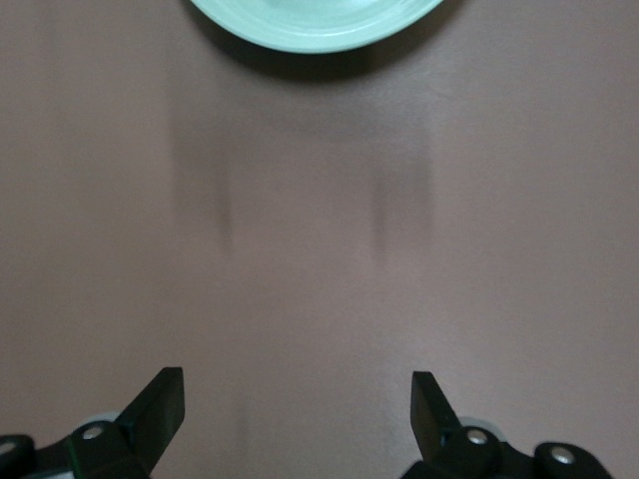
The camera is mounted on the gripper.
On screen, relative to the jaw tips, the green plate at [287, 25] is higher.
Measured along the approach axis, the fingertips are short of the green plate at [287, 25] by 75 millimetres.
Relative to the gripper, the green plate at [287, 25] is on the left.
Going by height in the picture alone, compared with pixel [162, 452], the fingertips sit higher.
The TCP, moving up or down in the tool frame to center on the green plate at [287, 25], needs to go 183 millimetres up.
